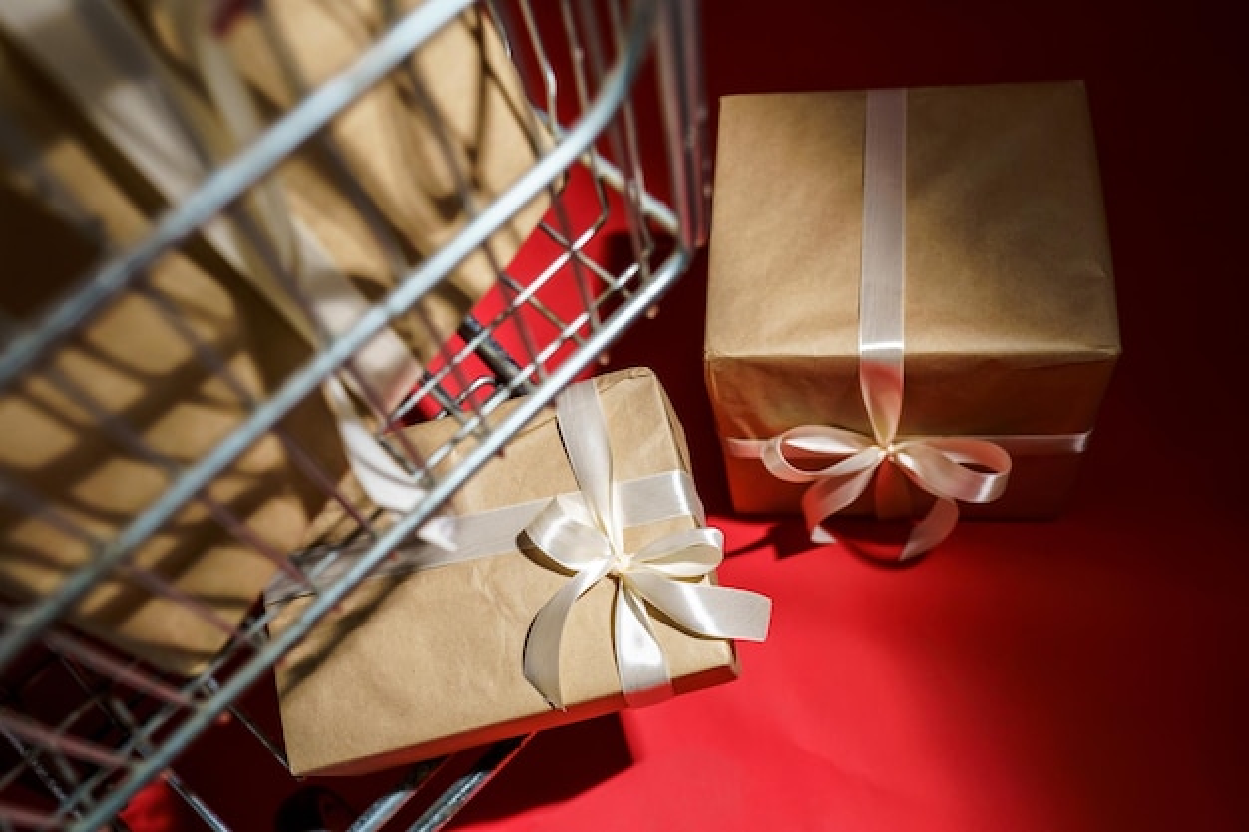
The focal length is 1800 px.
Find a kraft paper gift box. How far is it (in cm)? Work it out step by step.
Location: (495, 597)
Endpoints: (288, 749), (691, 485)
Size in pixels = sqrt((691 - 288)^2 + (749 - 485)^2) = 482 px
True size ≈ 24.4 cm
Distance from the camera = focal length * true size / size in pixels = 1800 * 24.4 / 482 = 91.1 cm
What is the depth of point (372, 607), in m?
0.93
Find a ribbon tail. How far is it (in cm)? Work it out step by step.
Location: (382, 467)
Endpoints: (322, 386), (443, 547)
Size in pixels = sqrt((443 - 322)^2 + (547 - 386)^2) = 201 px
True size ≈ 8.6 cm
Distance from the camera = focal length * true size / size in pixels = 1800 * 8.6 / 201 = 77.0 cm
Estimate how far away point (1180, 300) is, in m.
1.12
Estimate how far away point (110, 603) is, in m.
0.75
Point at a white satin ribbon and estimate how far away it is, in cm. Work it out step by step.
Location: (884, 380)
Endpoints: (880, 92), (900, 555)
Size in pixels = sqrt((900 - 880)^2 + (555 - 92)^2) = 463 px
True size ≈ 25.6 cm
Distance from the camera = focal length * true size / size in pixels = 1800 * 25.6 / 463 = 99.5 cm
